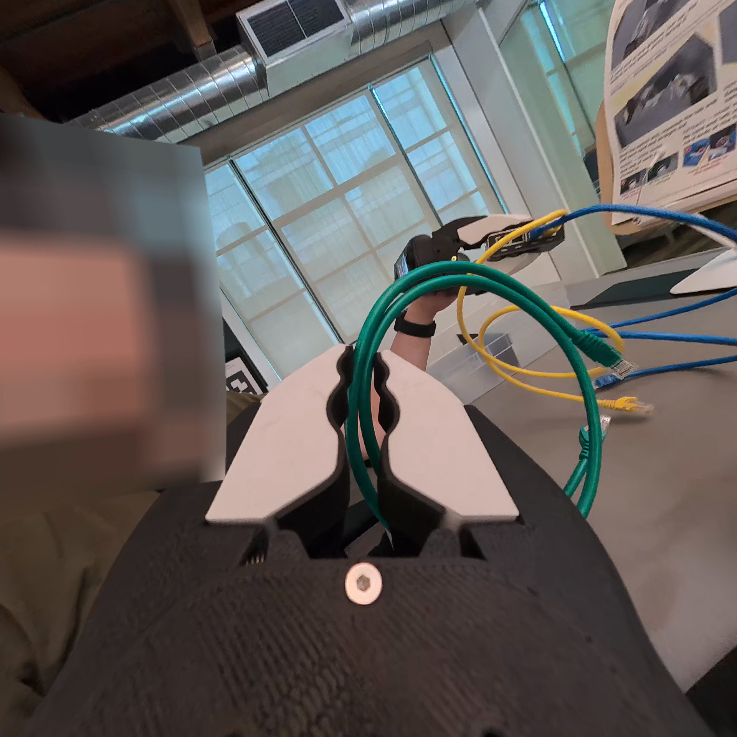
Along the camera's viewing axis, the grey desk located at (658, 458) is 0.272 metres out.
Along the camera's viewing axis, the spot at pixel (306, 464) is 0.076 metres out.
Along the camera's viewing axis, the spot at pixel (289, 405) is 0.095 metres out.
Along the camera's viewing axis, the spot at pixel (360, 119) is 3.037 metres out.
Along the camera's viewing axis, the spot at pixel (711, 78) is 0.384 metres out.
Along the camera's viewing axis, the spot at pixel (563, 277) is 3.427 metres out.
